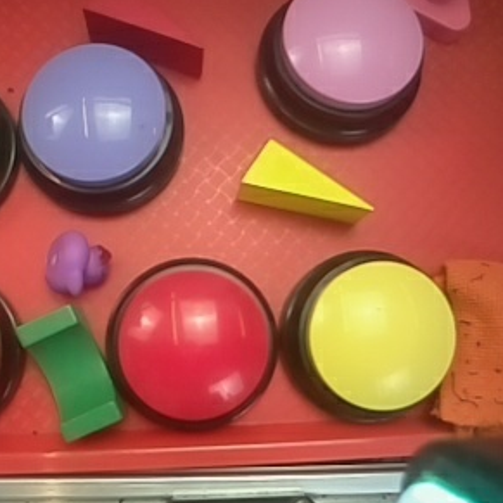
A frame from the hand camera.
Input: Does the width of the yellow button at (379,329) exceed 3 cm?
Options: Yes | No
Output: Yes
Input: Estimate the real-world distance between the yellow button at (379,329) and the pink button at (353,37).
Options: 20.7 cm | 14.3 cm
Output: 14.3 cm
Input: Can you tell how far the yellow button at (379,329) is from the camera?
Options: 26.0 cm | 88.1 cm | 14.1 cm | 47.9 cm
Output: 26.0 cm
